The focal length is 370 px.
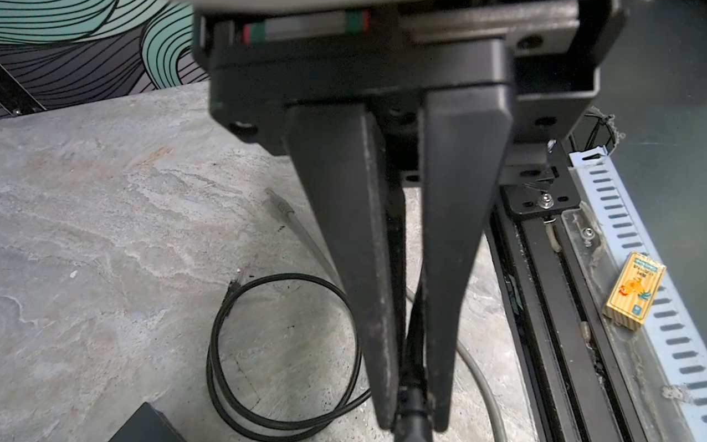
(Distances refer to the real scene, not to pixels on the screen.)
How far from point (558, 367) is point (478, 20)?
0.933ft

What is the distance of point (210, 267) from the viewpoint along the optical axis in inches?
16.61

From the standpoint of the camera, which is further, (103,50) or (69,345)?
(103,50)

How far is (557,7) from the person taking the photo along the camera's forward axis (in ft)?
0.265

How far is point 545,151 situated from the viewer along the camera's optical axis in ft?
0.394

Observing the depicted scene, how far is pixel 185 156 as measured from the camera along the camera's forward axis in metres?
0.544

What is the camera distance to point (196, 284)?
16.26 inches

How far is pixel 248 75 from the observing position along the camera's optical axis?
0.312 ft

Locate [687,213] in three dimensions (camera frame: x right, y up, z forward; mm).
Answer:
(321, 8, 317)

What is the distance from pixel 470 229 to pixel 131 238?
483 millimetres

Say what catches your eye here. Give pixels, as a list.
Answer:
- black cable (281, 360)

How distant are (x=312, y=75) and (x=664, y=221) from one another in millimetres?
384

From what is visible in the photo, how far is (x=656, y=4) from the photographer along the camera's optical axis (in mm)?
507

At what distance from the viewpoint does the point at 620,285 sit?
0.277 metres

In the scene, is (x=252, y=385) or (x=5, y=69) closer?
(x=252, y=385)

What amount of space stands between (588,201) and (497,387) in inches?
7.95

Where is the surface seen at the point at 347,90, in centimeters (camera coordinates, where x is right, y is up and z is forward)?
(-0.1, 2.6, 8.7)
